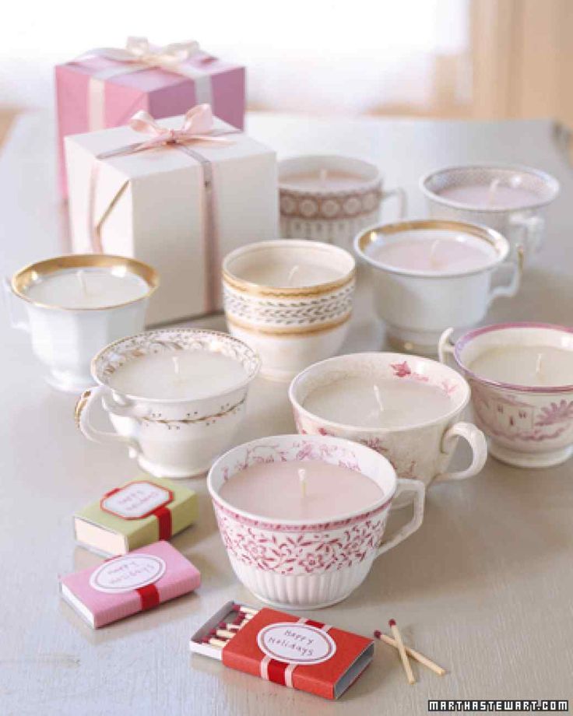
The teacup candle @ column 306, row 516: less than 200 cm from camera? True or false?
True.
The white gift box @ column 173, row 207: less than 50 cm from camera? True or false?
False.
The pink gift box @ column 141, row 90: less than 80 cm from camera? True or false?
False.
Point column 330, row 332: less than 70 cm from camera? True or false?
False.
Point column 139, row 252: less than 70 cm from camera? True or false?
False.
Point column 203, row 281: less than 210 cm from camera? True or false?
True.
